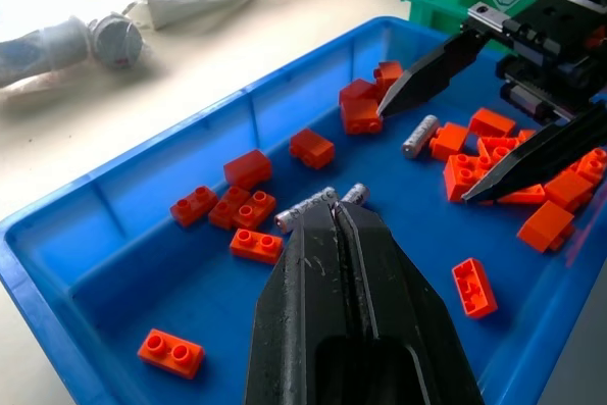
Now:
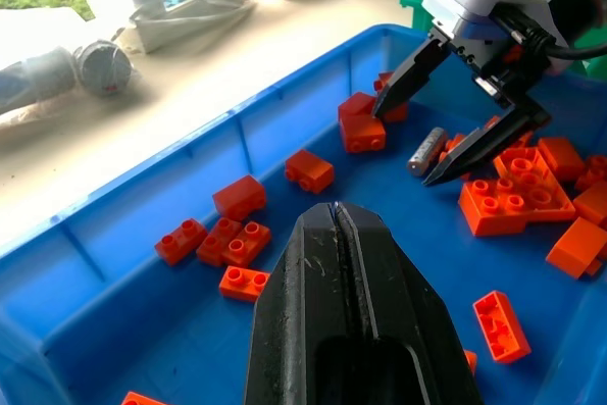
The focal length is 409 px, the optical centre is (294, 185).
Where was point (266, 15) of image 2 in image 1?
out of view
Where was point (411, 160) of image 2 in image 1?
[405, 144]
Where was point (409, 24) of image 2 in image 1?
[406, 17]
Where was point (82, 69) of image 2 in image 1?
[96, 42]
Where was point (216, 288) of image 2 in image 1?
[227, 247]
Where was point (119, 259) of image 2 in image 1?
[139, 218]
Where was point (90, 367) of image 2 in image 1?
[114, 310]
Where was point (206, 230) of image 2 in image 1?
[217, 196]
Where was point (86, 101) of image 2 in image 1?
[97, 72]
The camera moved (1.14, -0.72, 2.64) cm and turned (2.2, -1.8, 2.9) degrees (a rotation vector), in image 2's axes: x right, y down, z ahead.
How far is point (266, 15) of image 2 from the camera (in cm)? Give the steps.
Match in image 1: out of view, so can't triangulate
Depth by eye ≈ 51.4 cm
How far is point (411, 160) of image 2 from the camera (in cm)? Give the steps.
Match in image 1: (405, 144)
Lens distortion: small
With the camera's turn undone = (405, 144) rotated by (-2.2, 1.8, -2.9) degrees = (417, 154)
Parallax in x = 417 - 411 = 6 px, too small to triangulate
Depth by eye ≈ 26.9 cm
